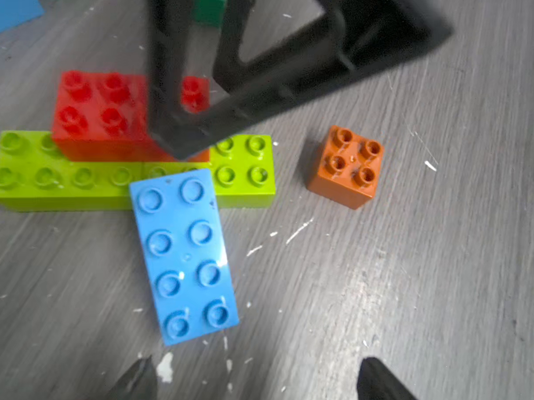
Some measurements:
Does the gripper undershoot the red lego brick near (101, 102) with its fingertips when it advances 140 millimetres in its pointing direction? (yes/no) No.
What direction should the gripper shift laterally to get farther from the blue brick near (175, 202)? Right.
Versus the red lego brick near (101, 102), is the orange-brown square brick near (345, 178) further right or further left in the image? Right.
